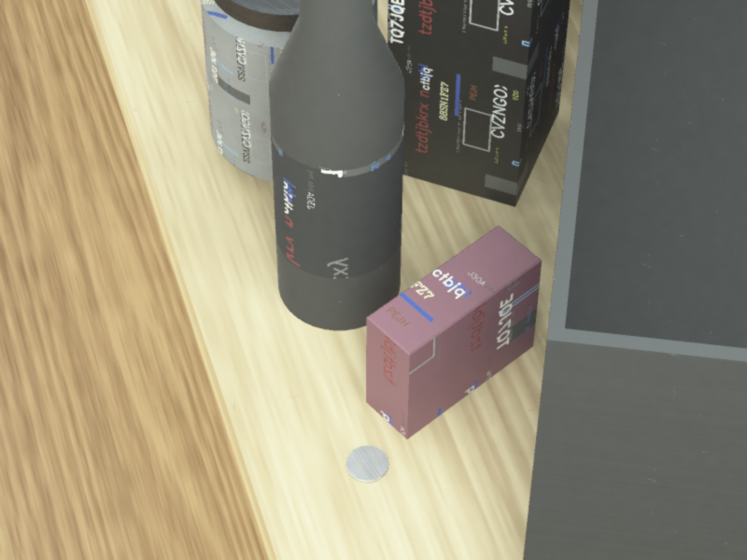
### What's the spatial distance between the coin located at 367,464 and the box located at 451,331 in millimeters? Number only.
76

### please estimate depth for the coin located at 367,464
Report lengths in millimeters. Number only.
989

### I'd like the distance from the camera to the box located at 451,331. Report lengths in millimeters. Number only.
963

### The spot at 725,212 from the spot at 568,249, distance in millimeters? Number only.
318

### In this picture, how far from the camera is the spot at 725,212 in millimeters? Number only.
1085

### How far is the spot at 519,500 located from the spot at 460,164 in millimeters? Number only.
189

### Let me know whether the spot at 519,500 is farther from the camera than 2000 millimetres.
no

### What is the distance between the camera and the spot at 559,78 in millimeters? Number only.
1105

